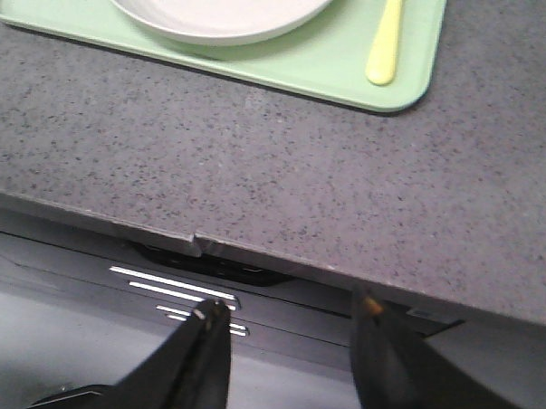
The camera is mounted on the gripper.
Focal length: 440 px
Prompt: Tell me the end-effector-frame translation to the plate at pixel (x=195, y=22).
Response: Left 7.6 centimetres, up 8.4 centimetres and forward 30.6 centimetres.

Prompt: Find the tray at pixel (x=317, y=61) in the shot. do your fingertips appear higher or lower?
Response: Lower.

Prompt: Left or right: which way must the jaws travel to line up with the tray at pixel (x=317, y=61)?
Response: Right.

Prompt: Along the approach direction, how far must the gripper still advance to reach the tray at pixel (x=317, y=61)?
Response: 28.1 centimetres.

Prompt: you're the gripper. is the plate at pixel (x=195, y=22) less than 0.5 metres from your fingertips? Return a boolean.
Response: True

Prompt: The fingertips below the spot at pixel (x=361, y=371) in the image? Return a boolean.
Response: False.

